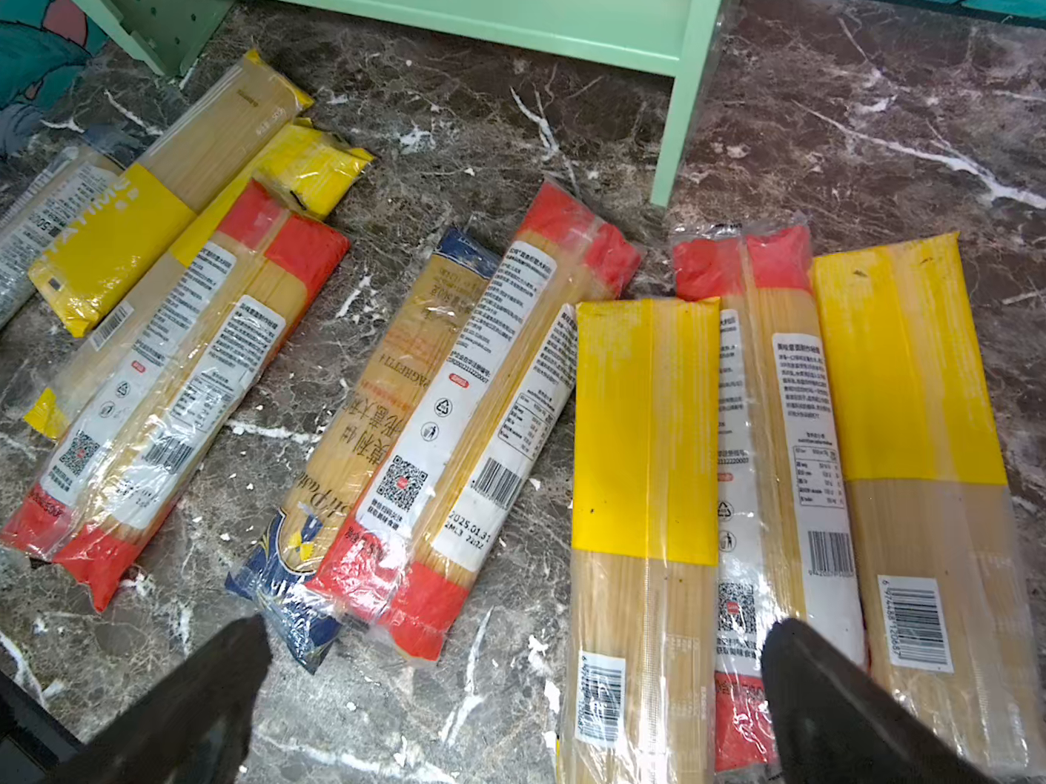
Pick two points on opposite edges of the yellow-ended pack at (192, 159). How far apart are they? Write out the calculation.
Physical size ≈ 25.9 cm
Edge pixels: (50, 307), (277, 73)
Size in pixels = √((277 − 50)² + (307 − 73)²) = 326 px
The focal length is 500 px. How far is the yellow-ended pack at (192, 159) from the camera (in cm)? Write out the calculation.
Depth = focal length × physical size ÷ size in pixels = 500 × 25.9 ÷ 326 = 39.7 cm
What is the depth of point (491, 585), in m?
0.31
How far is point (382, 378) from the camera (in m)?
0.33
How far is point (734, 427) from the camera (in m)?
0.29
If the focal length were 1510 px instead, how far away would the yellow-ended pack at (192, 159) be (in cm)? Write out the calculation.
Depth = focal length × physical size ÷ size in pixels = 1510 × 25.9 ÷ 326 = 120.0 cm
